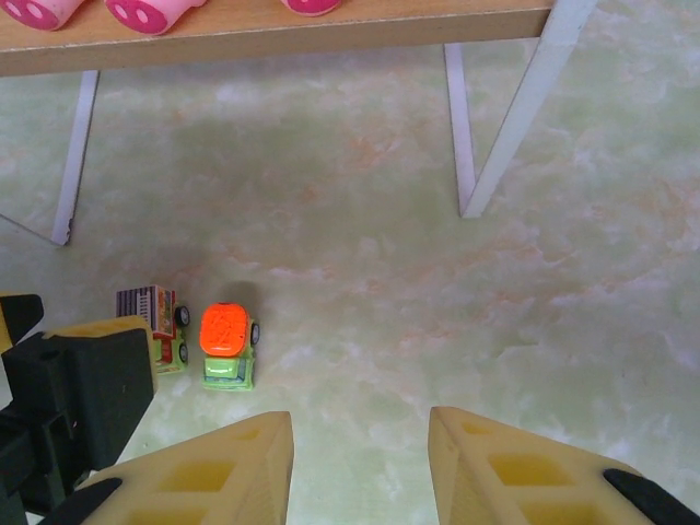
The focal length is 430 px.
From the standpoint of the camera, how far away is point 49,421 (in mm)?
147

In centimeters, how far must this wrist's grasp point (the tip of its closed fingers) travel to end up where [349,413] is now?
16.6

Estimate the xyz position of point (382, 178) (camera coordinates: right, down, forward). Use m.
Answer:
(0.020, -0.058, 0.293)

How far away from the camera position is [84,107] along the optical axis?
1.066ft

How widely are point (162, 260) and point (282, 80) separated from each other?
0.16 m

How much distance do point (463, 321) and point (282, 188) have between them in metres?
0.15

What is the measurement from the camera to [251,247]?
0.28 m

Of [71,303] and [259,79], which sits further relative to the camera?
[259,79]

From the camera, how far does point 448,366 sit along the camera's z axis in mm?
255

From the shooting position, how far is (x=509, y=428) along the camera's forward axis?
7.9 cm

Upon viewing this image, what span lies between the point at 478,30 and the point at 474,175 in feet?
0.52

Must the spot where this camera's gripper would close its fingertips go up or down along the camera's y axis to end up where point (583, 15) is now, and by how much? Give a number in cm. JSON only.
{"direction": "up", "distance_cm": 10.9}

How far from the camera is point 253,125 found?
0.31 meters

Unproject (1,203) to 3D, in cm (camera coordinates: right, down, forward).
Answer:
(-25.6, -4.3, 30.7)

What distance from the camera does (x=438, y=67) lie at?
1.039ft

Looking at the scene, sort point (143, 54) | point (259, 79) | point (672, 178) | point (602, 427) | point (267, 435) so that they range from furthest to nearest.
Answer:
point (259, 79) > point (672, 178) > point (602, 427) > point (143, 54) > point (267, 435)

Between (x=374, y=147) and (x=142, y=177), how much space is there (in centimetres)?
16.8

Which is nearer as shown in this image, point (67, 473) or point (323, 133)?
point (67, 473)

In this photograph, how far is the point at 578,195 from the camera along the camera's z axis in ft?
0.92

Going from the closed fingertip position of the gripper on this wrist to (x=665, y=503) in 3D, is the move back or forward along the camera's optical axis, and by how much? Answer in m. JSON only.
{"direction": "back", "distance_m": 0.038}

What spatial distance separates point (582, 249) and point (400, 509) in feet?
0.63

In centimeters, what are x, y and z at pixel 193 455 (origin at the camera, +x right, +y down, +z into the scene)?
(-2.7, 3.2, 7.1)

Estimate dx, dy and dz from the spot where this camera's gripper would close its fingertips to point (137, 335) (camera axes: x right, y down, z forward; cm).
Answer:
(-9.3, -0.6, 8.7)

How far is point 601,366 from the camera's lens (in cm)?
24.9

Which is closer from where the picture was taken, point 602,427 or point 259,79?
point 602,427

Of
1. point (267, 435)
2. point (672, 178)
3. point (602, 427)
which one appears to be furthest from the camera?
point (672, 178)

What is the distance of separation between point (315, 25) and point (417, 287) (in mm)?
173
